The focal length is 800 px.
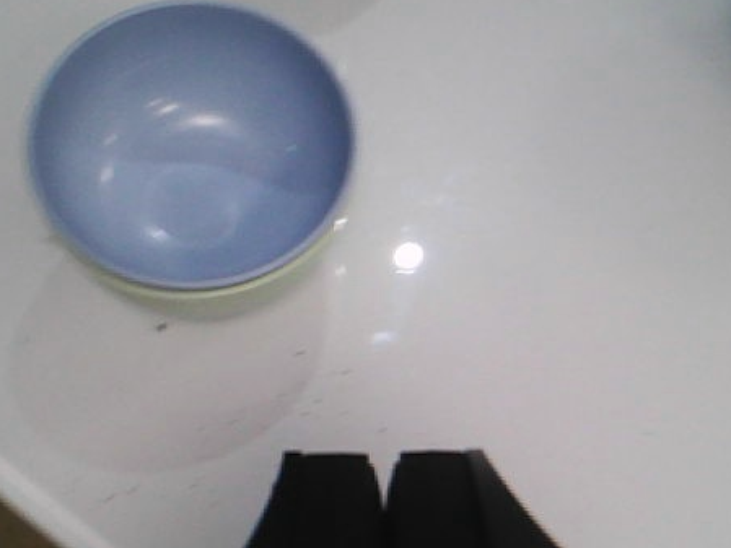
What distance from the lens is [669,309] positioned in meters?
0.395

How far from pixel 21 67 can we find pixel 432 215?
24.0cm

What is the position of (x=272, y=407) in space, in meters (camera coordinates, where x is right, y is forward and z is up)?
(-0.041, 0.355, -0.059)

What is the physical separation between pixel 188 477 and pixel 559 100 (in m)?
0.292

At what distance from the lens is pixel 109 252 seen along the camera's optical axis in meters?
0.346

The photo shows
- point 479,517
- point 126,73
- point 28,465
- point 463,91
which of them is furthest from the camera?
point 463,91

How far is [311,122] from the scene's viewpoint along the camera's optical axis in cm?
37.6

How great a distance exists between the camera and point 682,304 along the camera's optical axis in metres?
0.397

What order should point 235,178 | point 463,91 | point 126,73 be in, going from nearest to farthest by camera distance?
1. point 126,73
2. point 235,178
3. point 463,91

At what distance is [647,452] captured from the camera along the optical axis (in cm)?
35.6

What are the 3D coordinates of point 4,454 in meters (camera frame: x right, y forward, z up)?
(-0.151, 0.337, -0.076)

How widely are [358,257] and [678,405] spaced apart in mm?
165

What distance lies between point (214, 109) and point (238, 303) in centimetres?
9.5

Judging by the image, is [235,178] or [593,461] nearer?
[593,461]

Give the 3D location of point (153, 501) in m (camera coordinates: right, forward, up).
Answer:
(-0.087, 0.331, -0.094)

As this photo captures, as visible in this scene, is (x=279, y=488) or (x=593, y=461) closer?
(x=279, y=488)

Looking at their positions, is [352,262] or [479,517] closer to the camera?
[479,517]

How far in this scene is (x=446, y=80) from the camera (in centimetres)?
46.7

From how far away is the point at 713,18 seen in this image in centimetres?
50.8

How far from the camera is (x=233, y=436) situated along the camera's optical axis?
1.139ft

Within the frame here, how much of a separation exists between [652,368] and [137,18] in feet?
0.924

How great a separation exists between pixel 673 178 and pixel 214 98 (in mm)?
247

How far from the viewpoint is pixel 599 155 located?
0.444 meters
